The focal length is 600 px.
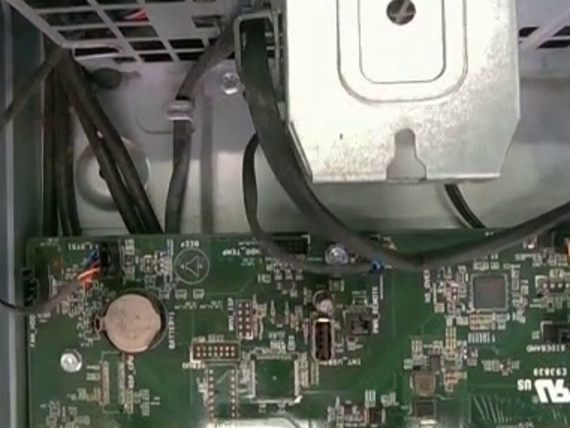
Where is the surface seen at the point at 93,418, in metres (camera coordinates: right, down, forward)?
(-0.068, 0.072, 0.204)

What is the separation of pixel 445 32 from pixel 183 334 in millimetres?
132

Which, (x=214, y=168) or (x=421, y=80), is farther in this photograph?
(x=214, y=168)

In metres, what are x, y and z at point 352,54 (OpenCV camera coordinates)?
(0.014, -0.033, 0.127)

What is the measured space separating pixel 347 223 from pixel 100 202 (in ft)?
0.307

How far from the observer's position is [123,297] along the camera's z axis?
20.0cm

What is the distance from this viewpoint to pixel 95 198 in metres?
0.224

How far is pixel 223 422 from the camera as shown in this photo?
20.4cm

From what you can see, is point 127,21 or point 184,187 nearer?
point 127,21

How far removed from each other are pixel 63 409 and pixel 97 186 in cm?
8.3

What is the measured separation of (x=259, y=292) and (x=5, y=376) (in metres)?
0.092

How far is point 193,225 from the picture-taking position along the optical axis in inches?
8.74

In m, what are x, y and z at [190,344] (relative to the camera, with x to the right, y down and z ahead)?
(-0.033, 0.046, 0.205)

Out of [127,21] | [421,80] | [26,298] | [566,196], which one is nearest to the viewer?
[421,80]

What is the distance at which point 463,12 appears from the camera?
0.128 metres

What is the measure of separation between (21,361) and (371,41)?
16.1 cm

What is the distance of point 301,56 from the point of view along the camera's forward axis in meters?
0.127

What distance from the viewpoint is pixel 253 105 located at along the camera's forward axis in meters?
0.139

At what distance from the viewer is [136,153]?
226 millimetres

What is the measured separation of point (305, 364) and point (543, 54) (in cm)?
13.9

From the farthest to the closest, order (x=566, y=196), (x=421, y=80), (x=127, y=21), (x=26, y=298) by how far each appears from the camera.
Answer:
(x=566, y=196) > (x=26, y=298) > (x=127, y=21) > (x=421, y=80)

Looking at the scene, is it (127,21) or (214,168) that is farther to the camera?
(214,168)

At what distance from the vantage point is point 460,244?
19.9 cm
